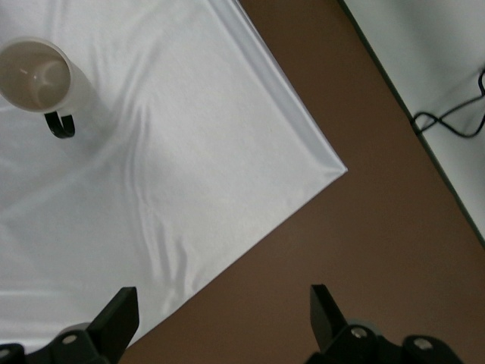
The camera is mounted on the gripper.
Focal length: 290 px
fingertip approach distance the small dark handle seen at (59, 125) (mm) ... 247
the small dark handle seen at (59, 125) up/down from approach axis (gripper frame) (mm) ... up 110
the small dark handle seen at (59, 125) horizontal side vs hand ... left
